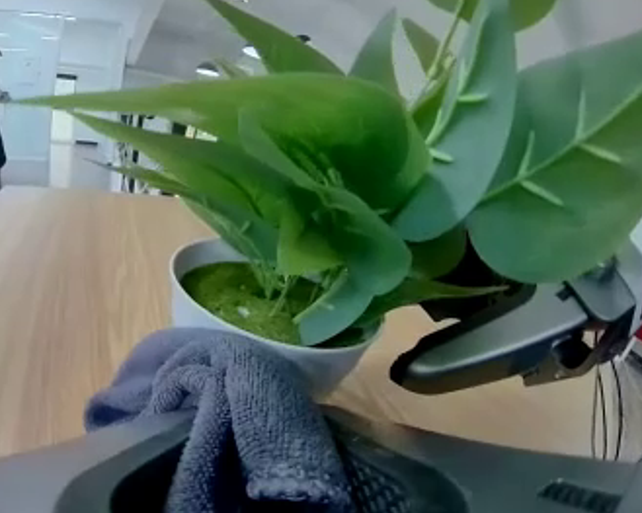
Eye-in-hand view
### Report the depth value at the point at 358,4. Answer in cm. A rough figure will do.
About 406cm.

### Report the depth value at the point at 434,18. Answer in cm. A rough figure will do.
About 410cm.

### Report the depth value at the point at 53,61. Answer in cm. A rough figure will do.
About 271cm.

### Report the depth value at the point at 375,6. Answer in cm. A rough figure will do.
About 407cm.

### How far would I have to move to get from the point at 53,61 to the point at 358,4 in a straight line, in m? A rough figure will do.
About 4.81m.

